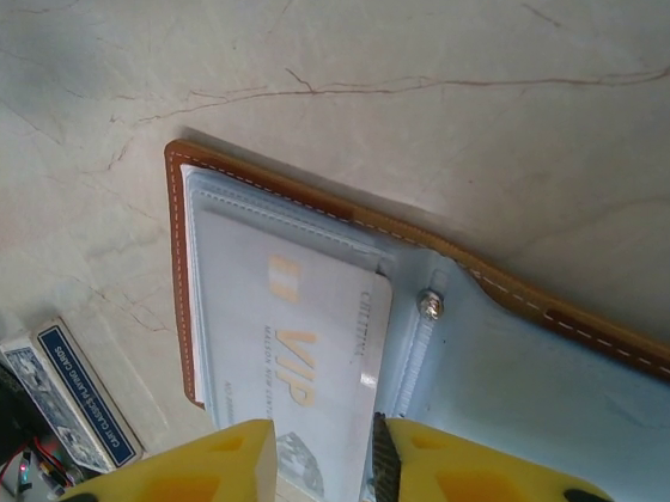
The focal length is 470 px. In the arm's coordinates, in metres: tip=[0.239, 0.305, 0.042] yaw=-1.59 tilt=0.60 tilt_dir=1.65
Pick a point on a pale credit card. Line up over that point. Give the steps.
Pale credit card: pixel (290, 360)
Going straight down, the gripper lands at: (377, 380)
Gap right in the picture ≈ -0.025 m
Gap up in the picture ≈ -0.005 m (measured in the arm's xy plane; from this camera angle, the point appears above the landing spot)
Picture right, in the arm's axes = (cos(yaw), sin(yaw)) = (cos(-1.59), sin(-1.59)) = (-0.019, -1.000)
Picture up, in the arm's axes = (-sin(yaw), cos(yaw)) = (1.000, -0.019)
Move = gap right × picture right + gap up × picture up = -0.025 × (-0.019, -1.000) + (-0.005) × (1.000, -0.019) = (-0.005, 0.025) m
Target = tip + move = (0.239, 0.305) + (-0.005, 0.025) = (0.234, 0.330) m
Distance to move = √((-0.005)² + 0.025²) = 0.025 m
Lined up already (within 0.02 m)? 0.025 ≥ 0.02, so no
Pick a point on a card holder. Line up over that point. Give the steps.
Card holder: pixel (504, 372)
Going straight down, the gripper lands at: (377, 380)
Gap right in the picture ≈ 0.026 m
Gap up in the picture ≈ 0.012 m
Picture right, in the arm's axes = (cos(yaw), sin(yaw)) = (cos(-1.59), sin(-1.59)) = (-0.019, -1.000)
Picture up, in the arm's axes = (-sin(yaw), cos(yaw)) = (1.000, -0.019)
Move = gap right × picture right + gap up × picture up = 0.026 × (-0.019, -1.000) + 0.012 × (1.000, -0.019) = (0.012, -0.026) m
Target = tip + move = (0.239, 0.305) + (0.012, -0.026) = (0.251, 0.279) m
Distance to move = √(0.012² + (-0.026)²) = 0.029 m
Lined up already (within 0.02 m)? 0.029 ≥ 0.02, so no
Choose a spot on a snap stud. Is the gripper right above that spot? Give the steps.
Snap stud: pixel (430, 300)
Going straight down, the gripper lands at: (377, 380)
Gap right in the picture ≈ 0.010 m
Gap up in the picture ≈ 0.024 m
Picture right, in the arm's axes = (cos(yaw), sin(yaw)) = (cos(-1.59), sin(-1.59)) = (-0.019, -1.000)
Picture up, in the arm's axes = (-sin(yaw), cos(yaw)) = (1.000, -0.019)
Move = gap right × picture right + gap up × picture up = 0.010 × (-0.019, -1.000) + 0.024 × (1.000, -0.019) = (0.024, -0.010) m
Target = tip + move = (0.239, 0.305) + (0.024, -0.010) = (0.263, 0.295) m
Distance to move = √(0.024² + (-0.010)²) = 0.026 m
Lined up (within 0.02 m)? 0.026 ≥ 0.02, so no
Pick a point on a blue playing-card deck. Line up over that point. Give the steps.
Blue playing-card deck: pixel (67, 390)
Going straight down, the gripper lands at: (377, 380)
Gap right in the picture ≈ -0.175 m
Gap up in the picture ≈ -0.097 m
Picture right, in the arm's axes = (cos(yaw), sin(yaw)) = (cos(-1.59), sin(-1.59)) = (-0.019, -1.000)
Picture up, in the arm's axes = (-sin(yaw), cos(yaw)) = (1.000, -0.019)
Move = gap right × picture right + gap up × picture up = -0.175 × (-0.019, -1.000) + (-0.097) × (1.000, -0.019) = (-0.094, 0.177) m
Target = tip + move = (0.239, 0.305) + (-0.094, 0.177) = (0.145, 0.482) m
Distance to move = √((-0.094)² + 0.177²) = 0.200 m
Lined up already (within 0.02 m)? 0.200 ≥ 0.02, so no
